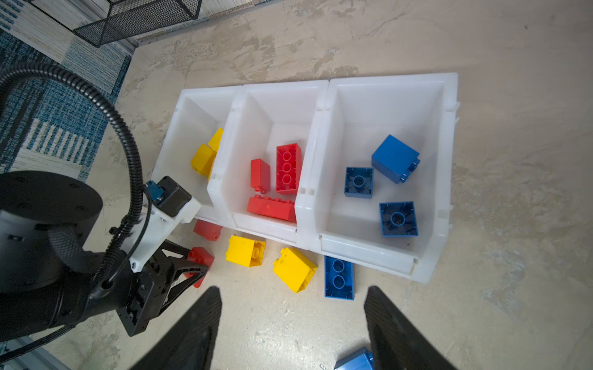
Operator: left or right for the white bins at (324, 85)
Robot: right
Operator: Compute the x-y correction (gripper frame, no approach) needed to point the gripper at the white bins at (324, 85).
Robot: right by 3.4 cm and up by 7.6 cm
